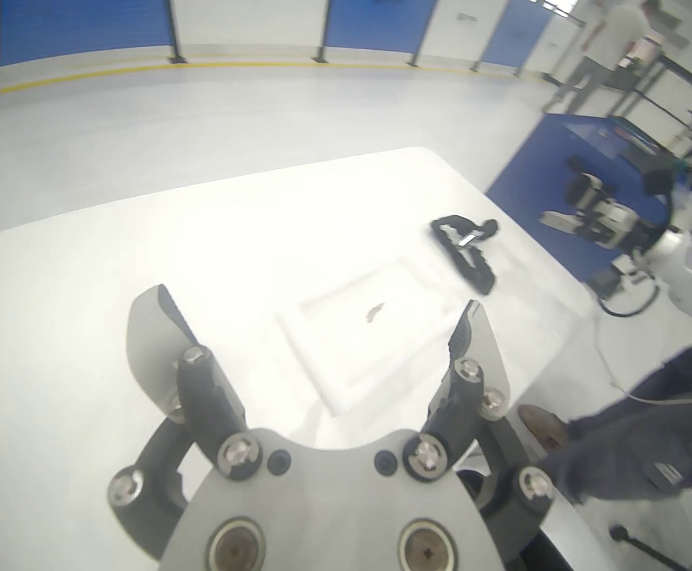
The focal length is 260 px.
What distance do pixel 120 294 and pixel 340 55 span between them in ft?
12.046

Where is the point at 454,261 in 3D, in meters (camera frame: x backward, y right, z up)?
(-0.499, 0.230, 0.045)

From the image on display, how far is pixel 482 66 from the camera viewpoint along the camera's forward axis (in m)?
3.925

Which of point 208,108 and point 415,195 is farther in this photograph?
point 208,108

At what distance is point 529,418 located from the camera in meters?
0.974

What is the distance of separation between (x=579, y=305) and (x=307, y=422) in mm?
603

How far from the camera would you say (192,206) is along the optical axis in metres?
0.441

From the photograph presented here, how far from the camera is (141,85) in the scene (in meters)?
1.847

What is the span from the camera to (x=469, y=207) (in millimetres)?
629

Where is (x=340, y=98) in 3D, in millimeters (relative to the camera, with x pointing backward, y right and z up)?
(-2361, 45, 1741)

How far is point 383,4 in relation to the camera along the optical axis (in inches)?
101.64

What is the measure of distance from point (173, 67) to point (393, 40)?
2528 mm

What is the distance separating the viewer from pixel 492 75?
413.0cm

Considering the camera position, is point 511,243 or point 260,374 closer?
point 260,374

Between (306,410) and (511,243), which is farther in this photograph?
(511,243)

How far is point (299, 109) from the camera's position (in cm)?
208.1

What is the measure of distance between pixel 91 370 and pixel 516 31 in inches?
239.77
